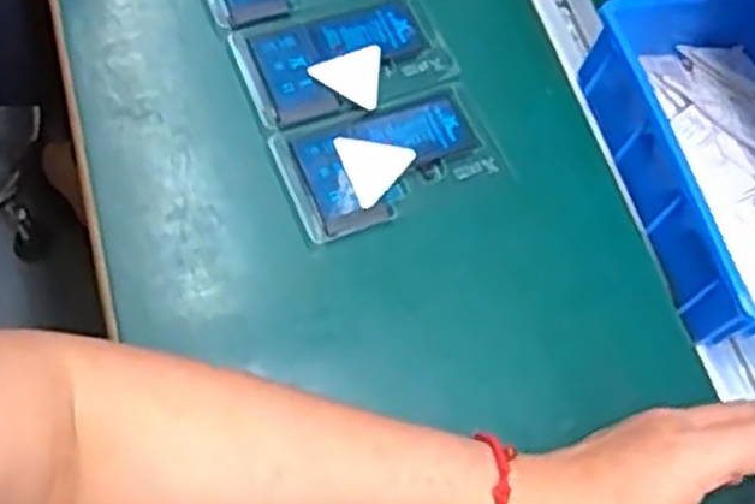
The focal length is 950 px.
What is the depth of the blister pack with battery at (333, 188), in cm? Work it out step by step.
Endpoints: (290, 197), (472, 124)
True size ≈ 11.3 cm
Size in pixels = √((472 − 290)² + (197 − 124)²) = 196 px
Depth = focal length × true size ÷ size in pixels = 950 × 11.3 ÷ 196 = 54.8 cm
